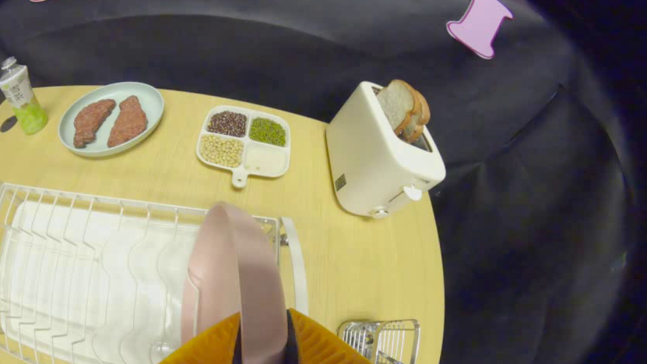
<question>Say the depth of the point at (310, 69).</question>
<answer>533 mm</answer>
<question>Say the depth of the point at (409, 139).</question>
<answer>381 mm</answer>
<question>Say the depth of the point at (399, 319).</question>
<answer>375 mm</answer>
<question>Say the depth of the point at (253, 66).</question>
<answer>503 mm</answer>
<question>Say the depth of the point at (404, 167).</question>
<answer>342 mm</answer>
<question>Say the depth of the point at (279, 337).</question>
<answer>92 mm</answer>
